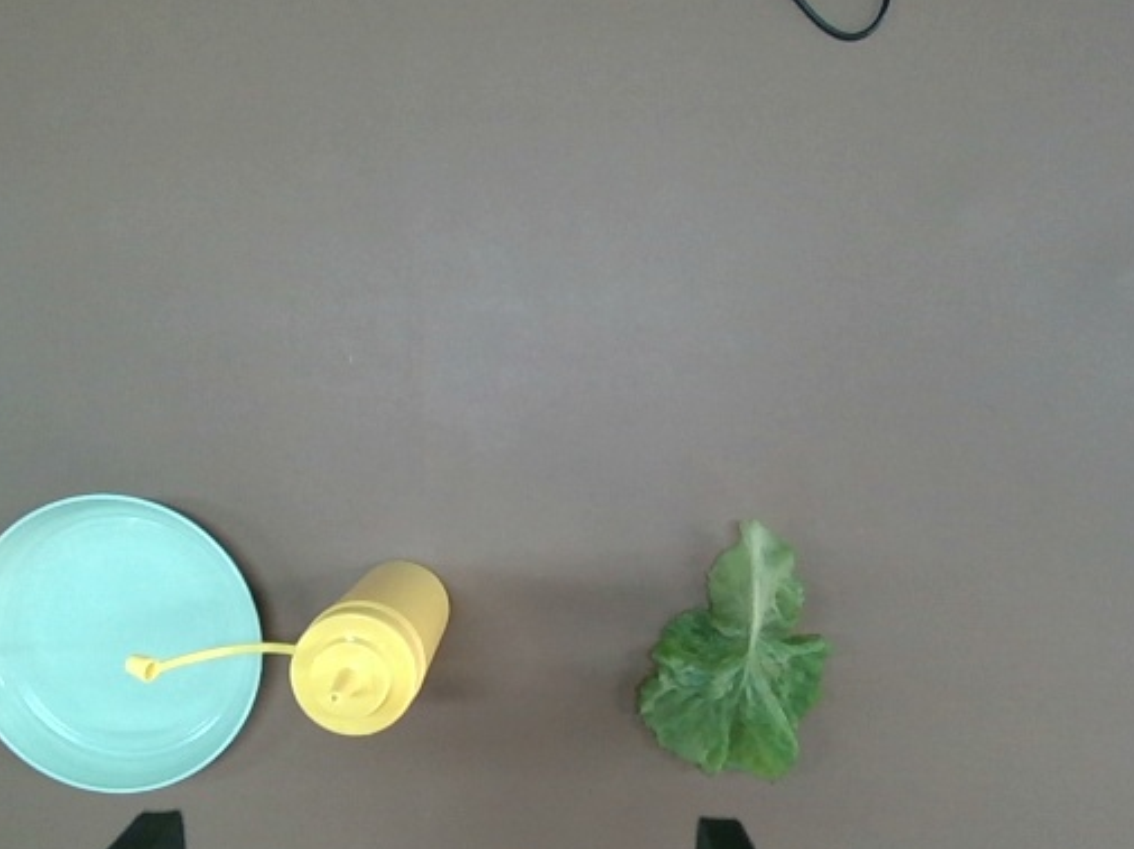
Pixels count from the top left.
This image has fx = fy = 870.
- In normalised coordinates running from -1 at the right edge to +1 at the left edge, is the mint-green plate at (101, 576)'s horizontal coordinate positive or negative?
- positive
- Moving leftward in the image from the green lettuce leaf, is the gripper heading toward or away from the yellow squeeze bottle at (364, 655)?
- toward
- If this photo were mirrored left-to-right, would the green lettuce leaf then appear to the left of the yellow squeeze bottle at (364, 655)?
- yes
